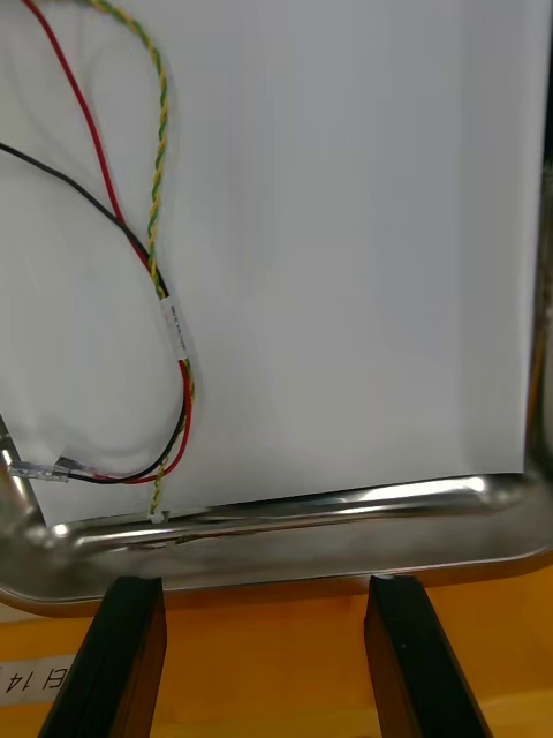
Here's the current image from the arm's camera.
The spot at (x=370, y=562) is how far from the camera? 18.2 cm
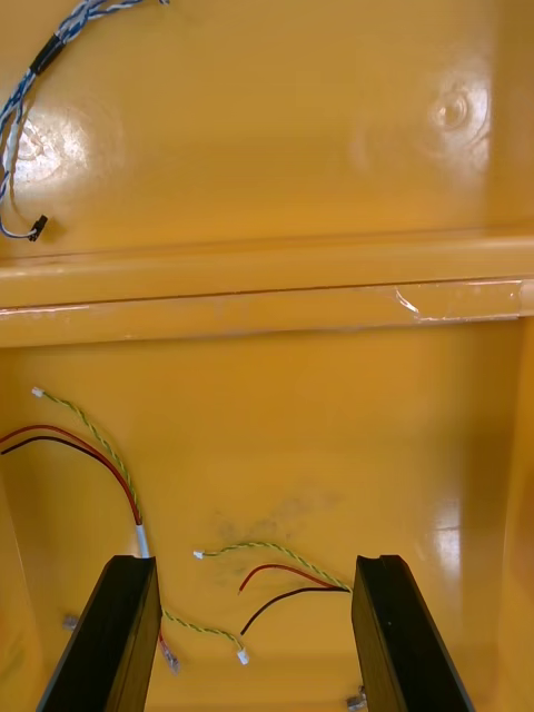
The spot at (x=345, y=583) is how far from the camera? 27.2 cm
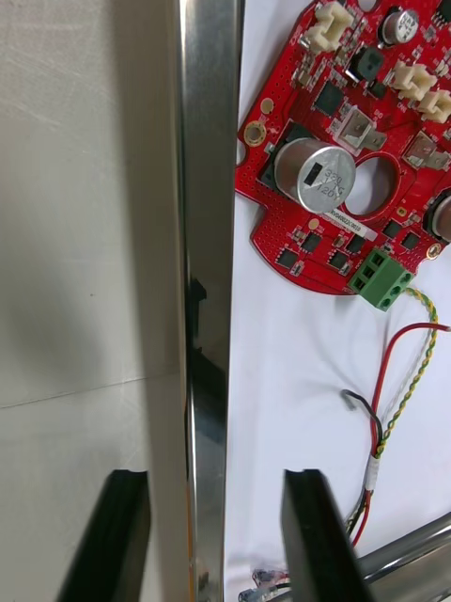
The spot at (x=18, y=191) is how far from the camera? 8.7 cm
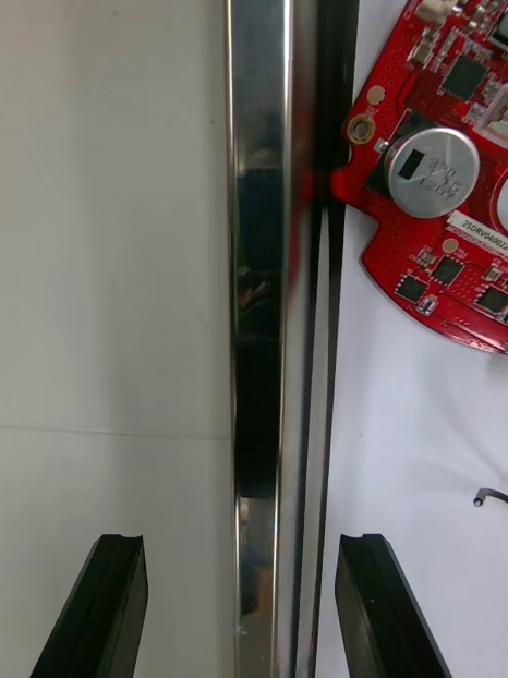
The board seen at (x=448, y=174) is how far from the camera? 7.9 cm
